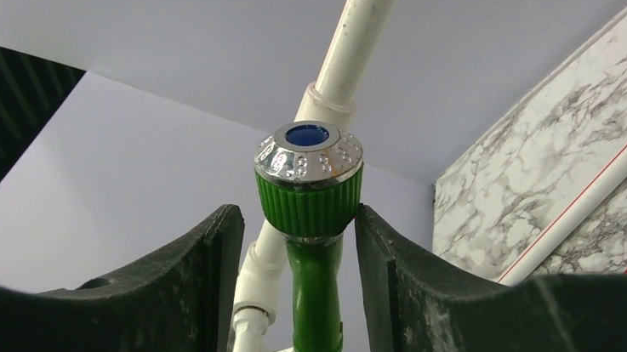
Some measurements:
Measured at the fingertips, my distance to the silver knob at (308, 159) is 0.04m.
